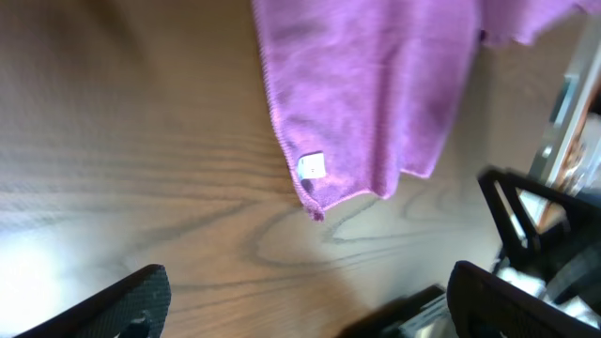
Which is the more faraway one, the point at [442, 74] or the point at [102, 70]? point at [442, 74]
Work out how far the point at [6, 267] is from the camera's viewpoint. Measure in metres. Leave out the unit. 0.153
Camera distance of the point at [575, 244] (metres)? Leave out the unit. 0.197
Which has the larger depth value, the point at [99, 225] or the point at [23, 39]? point at [99, 225]
